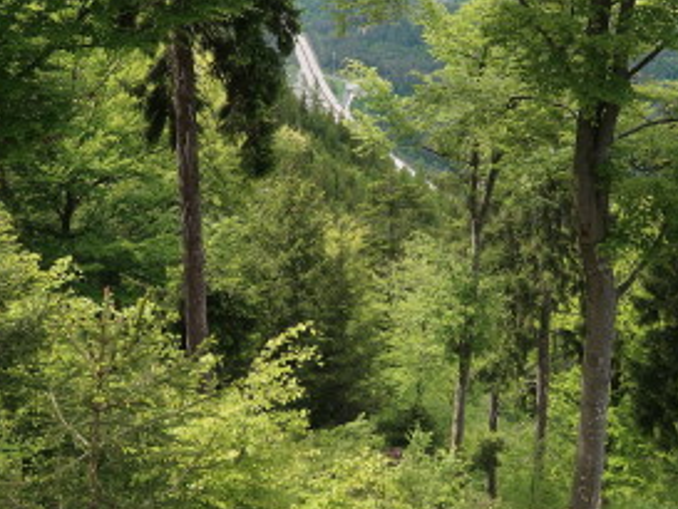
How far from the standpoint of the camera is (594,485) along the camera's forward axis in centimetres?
1101

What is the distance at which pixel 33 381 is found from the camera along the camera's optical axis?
3975 mm

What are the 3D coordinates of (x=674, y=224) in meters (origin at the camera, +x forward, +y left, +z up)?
(9.26, -3.60, 0.32)

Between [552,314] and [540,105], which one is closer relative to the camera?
[540,105]

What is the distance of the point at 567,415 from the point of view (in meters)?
21.9

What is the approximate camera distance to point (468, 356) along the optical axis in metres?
22.1

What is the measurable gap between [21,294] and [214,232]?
14702 millimetres

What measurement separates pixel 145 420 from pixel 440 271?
18.4 metres

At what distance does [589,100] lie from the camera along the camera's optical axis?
9026 millimetres

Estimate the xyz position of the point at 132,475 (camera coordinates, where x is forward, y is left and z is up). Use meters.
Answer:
(3.99, 0.93, -1.00)

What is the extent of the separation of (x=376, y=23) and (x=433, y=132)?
3924 millimetres

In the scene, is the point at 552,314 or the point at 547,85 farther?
the point at 552,314

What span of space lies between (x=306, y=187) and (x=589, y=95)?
18979 mm

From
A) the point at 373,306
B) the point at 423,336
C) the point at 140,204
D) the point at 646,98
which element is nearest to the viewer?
the point at 646,98

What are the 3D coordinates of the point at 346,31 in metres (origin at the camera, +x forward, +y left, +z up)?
(10.09, -0.09, 2.60)

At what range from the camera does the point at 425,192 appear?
44863 mm

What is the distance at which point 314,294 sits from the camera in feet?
86.6

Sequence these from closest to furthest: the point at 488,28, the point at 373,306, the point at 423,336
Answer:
the point at 488,28
the point at 423,336
the point at 373,306

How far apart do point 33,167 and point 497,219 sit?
10.9 metres

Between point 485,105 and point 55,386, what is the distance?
8229 millimetres

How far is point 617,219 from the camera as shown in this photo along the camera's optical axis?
10058mm

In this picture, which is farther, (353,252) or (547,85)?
(353,252)

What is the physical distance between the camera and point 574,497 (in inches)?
437
